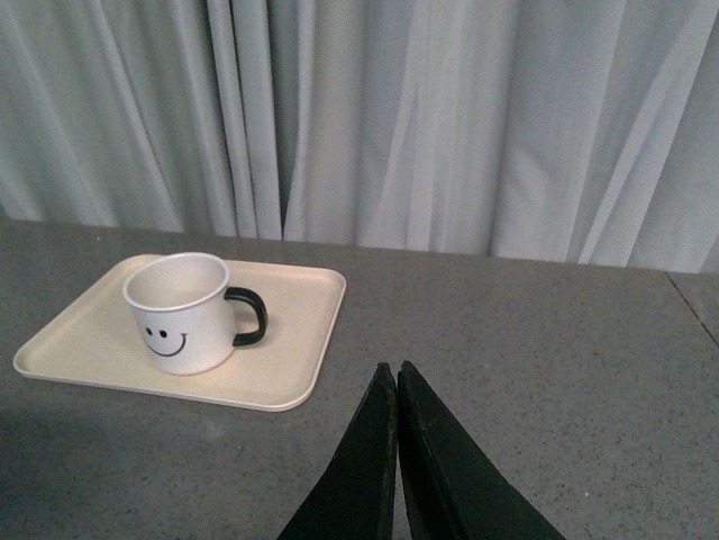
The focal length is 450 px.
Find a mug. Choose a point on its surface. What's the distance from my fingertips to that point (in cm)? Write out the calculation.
Where the fingertips would meet: at (395, 376), depth ≈ 10.0 cm
Mug: at (178, 295), depth ≈ 44.3 cm
Forward = object depth - fingertip depth = 44.3 - 10.0 = 34.3 cm
Right of the fingertips ≈ -18.8 cm
Down from the fingertips ≈ -0.3 cm
Distance = √(forward² + right² + down²) = √(34.3² + (-18.8)² + (-0.3)²) = 39.1 cm
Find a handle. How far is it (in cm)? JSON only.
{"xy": [236, 293], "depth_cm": 40.2}
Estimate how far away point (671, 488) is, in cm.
32.1
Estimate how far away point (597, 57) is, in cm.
42.6
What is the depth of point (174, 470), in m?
0.338
